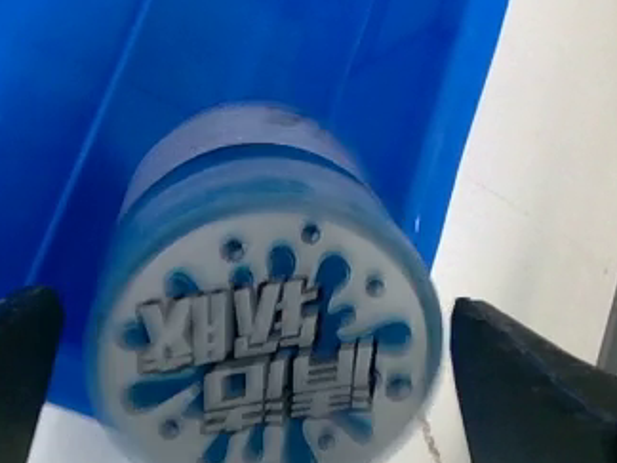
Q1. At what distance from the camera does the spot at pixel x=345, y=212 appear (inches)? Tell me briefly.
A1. Roughly 4.8 inches.

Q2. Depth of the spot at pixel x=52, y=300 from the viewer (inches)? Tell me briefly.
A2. 6.0 inches or so.

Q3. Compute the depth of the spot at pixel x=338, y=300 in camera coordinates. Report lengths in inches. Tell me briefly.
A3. 4.9 inches from the camera.

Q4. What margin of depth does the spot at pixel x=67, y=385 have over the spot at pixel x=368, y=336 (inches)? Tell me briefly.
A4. Approximately 1.4 inches.

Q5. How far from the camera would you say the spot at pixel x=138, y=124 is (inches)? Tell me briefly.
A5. 9.9 inches from the camera.

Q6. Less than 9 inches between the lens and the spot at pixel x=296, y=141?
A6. yes

